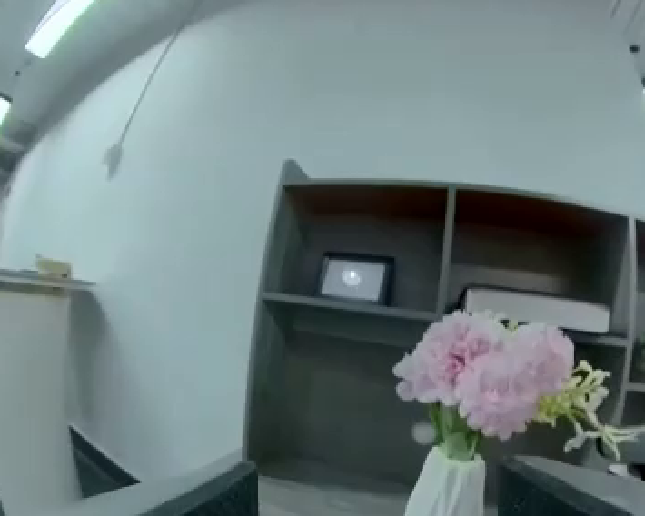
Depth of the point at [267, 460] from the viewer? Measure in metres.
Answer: 0.458
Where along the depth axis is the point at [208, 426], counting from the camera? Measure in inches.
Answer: 24.9
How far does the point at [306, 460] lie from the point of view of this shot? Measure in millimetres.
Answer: 479
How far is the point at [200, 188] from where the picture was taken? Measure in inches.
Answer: 33.4
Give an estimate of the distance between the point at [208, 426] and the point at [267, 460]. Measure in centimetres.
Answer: 26.4
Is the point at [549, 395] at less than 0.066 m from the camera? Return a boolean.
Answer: false
